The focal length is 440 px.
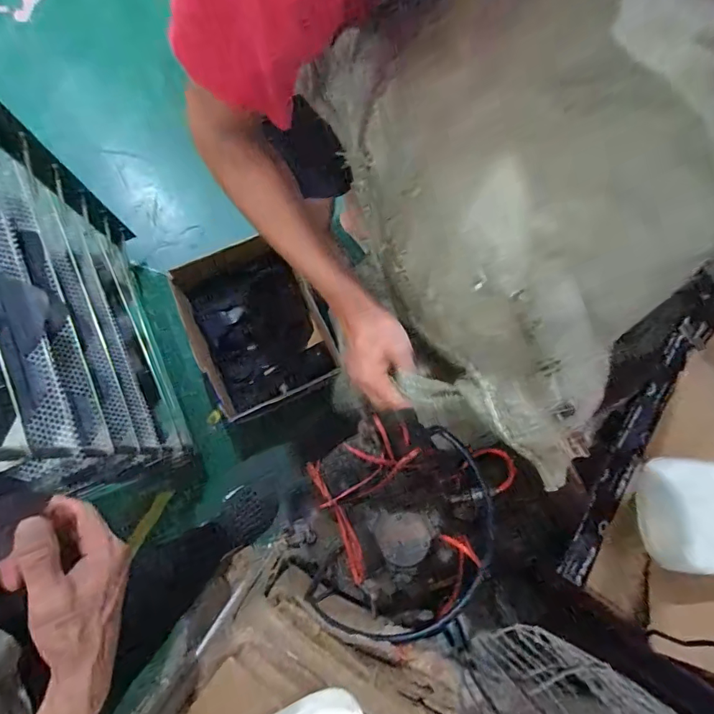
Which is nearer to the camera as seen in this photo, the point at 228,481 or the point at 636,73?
the point at 636,73

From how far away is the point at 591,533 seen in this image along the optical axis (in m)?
0.749

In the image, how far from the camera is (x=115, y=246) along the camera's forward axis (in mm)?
1254

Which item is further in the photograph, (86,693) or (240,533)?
(240,533)

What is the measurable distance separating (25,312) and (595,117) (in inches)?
32.73

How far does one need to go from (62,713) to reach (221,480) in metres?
0.982

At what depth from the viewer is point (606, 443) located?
2.706ft

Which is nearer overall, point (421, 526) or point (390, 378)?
point (390, 378)

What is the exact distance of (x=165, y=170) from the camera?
1.546 m

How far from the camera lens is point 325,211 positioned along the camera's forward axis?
104.1 cm

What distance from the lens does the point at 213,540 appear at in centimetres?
119.4

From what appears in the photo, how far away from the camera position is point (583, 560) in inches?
29.27

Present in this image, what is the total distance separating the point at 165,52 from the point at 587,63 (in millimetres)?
1694

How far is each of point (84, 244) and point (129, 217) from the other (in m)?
0.413

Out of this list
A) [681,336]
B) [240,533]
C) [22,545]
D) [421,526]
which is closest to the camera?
[22,545]

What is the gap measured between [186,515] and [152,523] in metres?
0.088

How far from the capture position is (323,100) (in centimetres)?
74.4

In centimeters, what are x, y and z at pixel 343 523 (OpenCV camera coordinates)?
(-2.6, 32.6, 86.2)

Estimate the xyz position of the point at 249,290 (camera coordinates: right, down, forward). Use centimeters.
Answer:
(-31.6, -19.5, 130.3)

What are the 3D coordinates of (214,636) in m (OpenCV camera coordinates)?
(-0.183, 0.359, 0.568)

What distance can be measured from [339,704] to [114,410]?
2.336 ft

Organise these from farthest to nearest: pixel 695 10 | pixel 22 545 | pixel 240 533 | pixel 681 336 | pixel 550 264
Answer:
pixel 240 533, pixel 681 336, pixel 695 10, pixel 550 264, pixel 22 545

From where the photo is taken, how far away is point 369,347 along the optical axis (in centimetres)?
49.8
